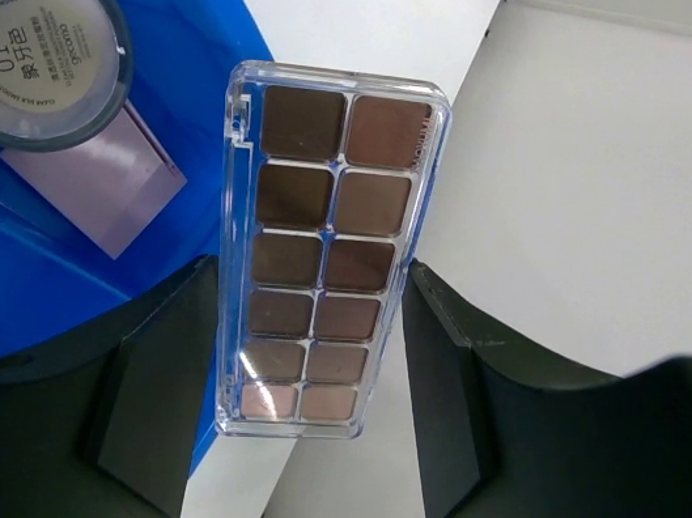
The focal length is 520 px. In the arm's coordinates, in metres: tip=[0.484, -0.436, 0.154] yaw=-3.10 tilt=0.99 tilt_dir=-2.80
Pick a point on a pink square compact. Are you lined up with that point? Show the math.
Pink square compact: at (106, 187)
Where the gripper would land, going straight down: (85, 159)
Error right in the picture ~ 0.004 m
Error up in the picture ~ -0.016 m
Picture right, in the arm's axes = (cos(yaw), sin(yaw)) = (cos(-3.10), sin(-3.10)) = (-0.999, -0.042)
Picture up, in the arm's axes = (-sin(yaw), cos(yaw)) = (0.042, -0.999)
Move = error right * picture right + error up * picture up = 0.004 * (-0.999, -0.042) + (-0.016) * (0.042, -0.999) = (-0.005, 0.016) m
New position = tip + move = (0.484, -0.436) + (-0.005, 0.016) = (0.479, -0.420) m
Distance to move = sqrt((-0.005)**2 + 0.016**2) = 0.017 m
Lined up (within 0.02 m)? 0.017 < 0.02, so yes
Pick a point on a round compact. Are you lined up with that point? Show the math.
Round compact: at (21, 39)
Where the gripper would land, going straight down: (85, 159)
Error right in the picture ~ -0.019 m
Error up in the picture ~ 0.055 m
Picture right, in the arm's axes = (cos(yaw), sin(yaw)) = (cos(-3.10), sin(-3.10)) = (-0.999, -0.042)
Picture up, in the arm's axes = (-sin(yaw), cos(yaw)) = (0.042, -0.999)
Move = error right * picture right + error up * picture up = -0.019 * (-0.999, -0.042) + 0.055 * (0.042, -0.999) = (0.021, -0.054) m
New position = tip + move = (0.484, -0.436) + (0.021, -0.054) = (0.505, -0.490) m
Distance to move = sqrt(0.021**2 + (-0.054)**2) = 0.058 m
Lined up (within 0.02 m)? 0.058 >= 0.02, so no
